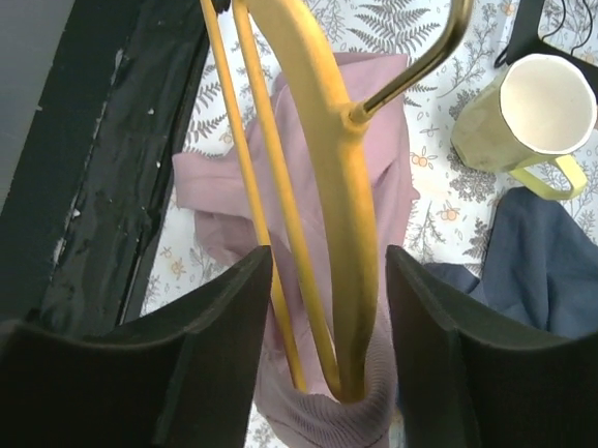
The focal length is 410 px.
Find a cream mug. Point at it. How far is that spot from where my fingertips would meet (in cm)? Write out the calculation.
Where the fingertips would meet: pixel (327, 256), depth ≈ 14.9 cm
Cream mug: pixel (534, 114), depth ≈ 33.5 cm
Ahead = object depth - fingertip depth = 33.5 - 14.9 = 18.6 cm
Right of the fingertips ≈ 17.0 cm
Down from the fingertips ≈ -9.4 cm
Straight-line distance = √(ahead² + right² + down²) = √(18.6² + 17.0² + (-9.4)²) = 26.9 cm
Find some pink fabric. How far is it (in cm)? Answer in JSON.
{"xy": [208, 188], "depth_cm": 36.1}
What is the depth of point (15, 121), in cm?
36.2
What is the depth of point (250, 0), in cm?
12.9
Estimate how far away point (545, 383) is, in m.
0.044
